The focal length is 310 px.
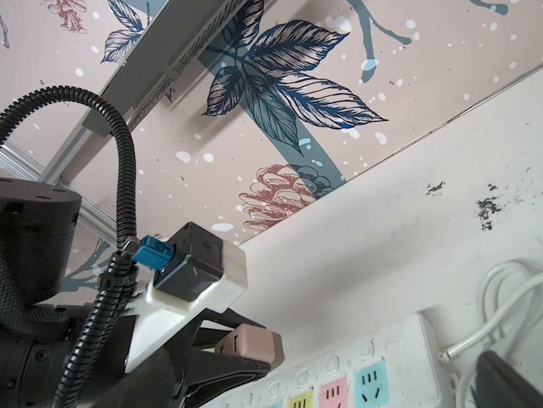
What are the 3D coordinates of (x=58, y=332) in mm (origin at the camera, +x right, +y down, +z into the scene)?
(-127, 73, 217)

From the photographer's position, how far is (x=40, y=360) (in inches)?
8.29

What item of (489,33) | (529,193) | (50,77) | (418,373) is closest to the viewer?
(418,373)

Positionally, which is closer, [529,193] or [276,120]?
[529,193]

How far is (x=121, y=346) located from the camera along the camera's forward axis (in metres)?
0.22

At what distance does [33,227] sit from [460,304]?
0.34m

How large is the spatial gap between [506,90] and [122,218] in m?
0.57

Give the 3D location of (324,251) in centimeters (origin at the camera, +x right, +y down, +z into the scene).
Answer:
(9.2, 7.5, 51.2)

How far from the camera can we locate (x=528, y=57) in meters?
0.42

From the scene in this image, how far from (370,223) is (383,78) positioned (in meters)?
0.25

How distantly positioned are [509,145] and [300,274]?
1.182ft

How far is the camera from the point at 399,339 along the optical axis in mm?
273

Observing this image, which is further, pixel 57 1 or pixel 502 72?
pixel 57 1

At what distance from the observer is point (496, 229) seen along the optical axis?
29.4 centimetres

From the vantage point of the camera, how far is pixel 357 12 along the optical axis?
1.554 feet

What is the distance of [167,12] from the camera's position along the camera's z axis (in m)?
0.40

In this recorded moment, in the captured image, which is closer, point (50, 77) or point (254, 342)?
point (254, 342)

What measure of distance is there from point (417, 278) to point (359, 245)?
4.82 inches

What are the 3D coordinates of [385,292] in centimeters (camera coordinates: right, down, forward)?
(14.0, 10.1, 35.9)

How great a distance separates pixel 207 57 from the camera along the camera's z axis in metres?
0.60

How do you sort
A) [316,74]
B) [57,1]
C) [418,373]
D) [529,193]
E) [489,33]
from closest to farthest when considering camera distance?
[418,373], [529,193], [489,33], [316,74], [57,1]

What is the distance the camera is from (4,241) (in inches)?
7.50

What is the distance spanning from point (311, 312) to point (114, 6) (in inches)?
23.92
